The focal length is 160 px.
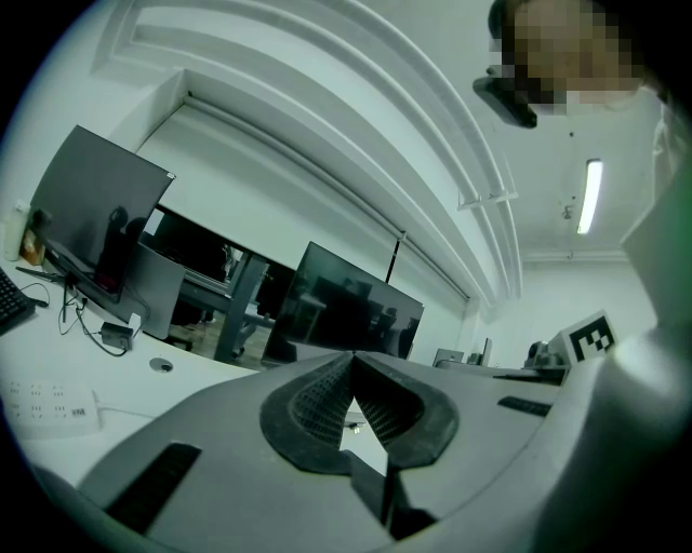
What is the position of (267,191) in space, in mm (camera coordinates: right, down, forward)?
(-406, -428, 721)

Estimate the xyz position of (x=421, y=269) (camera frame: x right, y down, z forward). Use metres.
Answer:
(0.673, -0.061, 1.426)

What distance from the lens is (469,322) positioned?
79.23 inches

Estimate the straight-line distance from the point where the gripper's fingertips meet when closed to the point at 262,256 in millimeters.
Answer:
776

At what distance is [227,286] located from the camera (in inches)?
27.27

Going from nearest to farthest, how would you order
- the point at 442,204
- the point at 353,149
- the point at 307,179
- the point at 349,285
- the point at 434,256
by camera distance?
the point at 349,285, the point at 353,149, the point at 307,179, the point at 442,204, the point at 434,256

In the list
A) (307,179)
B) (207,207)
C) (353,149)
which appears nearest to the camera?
(207,207)

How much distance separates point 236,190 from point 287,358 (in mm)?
772

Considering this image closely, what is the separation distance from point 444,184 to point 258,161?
1.285m

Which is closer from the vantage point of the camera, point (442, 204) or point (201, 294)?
point (201, 294)

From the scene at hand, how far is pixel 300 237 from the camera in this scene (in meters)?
0.831

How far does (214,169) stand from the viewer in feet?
1.859

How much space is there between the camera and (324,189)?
893mm

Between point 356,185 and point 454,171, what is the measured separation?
0.603 metres

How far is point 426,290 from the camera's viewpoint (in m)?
1.490

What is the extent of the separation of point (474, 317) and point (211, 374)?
279.2 centimetres

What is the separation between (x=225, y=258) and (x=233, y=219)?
0.629ft

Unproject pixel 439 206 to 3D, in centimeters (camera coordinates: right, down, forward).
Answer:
(68.2, -51.9, 107.1)

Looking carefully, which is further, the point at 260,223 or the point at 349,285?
the point at 260,223

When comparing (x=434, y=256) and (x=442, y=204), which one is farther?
(x=434, y=256)

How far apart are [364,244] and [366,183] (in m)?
0.387

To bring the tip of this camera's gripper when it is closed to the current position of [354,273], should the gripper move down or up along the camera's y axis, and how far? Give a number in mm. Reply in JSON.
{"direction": "up", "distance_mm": 61}

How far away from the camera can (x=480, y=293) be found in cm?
197.7

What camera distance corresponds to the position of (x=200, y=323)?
2.022 feet

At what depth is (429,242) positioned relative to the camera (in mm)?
1242

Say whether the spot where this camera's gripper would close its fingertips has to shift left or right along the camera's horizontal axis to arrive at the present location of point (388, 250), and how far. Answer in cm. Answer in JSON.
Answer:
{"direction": "right", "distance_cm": 29.7}

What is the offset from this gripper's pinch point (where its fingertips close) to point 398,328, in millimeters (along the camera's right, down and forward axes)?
(200, 165, 529)
